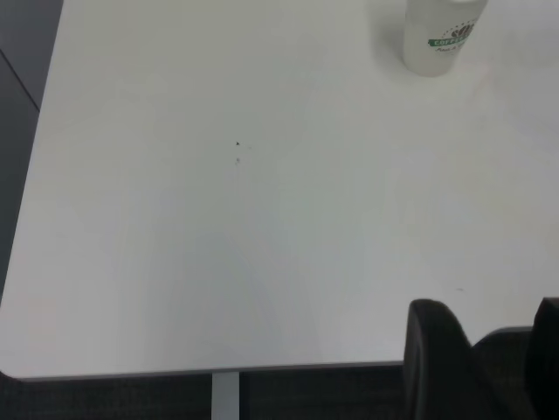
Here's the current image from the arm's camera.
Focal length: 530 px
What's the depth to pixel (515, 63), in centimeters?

61.6 centimeters

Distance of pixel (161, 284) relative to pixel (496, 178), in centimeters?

35.0 centimeters

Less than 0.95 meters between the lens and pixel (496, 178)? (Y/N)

Y

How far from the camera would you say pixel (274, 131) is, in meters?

0.582 meters

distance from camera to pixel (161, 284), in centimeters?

50.5 centimeters

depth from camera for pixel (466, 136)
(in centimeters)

57.2 centimeters

